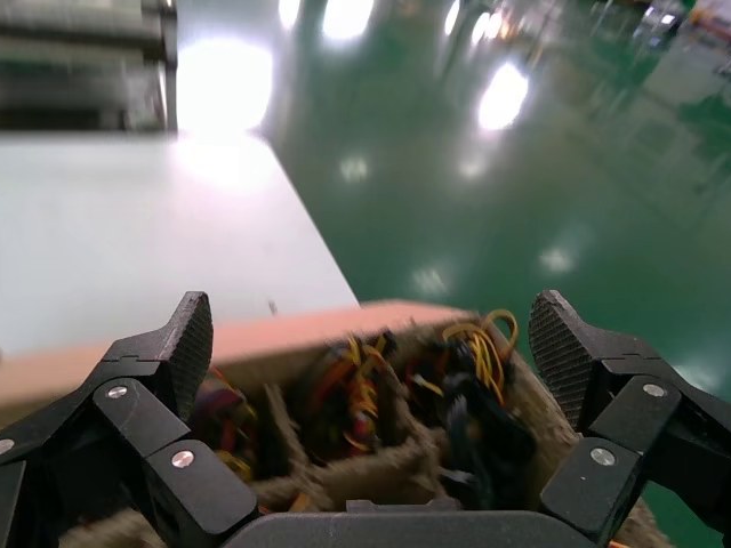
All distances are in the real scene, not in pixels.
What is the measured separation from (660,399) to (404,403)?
0.280 metres

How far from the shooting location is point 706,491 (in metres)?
0.098

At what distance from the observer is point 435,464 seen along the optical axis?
336 mm

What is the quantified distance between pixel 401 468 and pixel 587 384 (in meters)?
0.246

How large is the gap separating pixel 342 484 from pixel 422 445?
60 millimetres

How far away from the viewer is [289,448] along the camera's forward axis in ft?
1.072

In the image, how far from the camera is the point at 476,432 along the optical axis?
14.34 inches

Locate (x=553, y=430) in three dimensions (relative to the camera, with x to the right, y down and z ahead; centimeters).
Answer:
(13.6, 11.5, 37.0)

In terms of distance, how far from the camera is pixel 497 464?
1.219ft

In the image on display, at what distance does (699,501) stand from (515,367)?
30.4 cm

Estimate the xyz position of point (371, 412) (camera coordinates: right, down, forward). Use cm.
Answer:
(0.4, 9.7, 34.8)

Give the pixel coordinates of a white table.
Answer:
[98, 241]

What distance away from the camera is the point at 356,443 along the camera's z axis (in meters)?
0.342

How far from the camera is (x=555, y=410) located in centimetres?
37.5

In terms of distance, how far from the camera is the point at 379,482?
0.337 meters
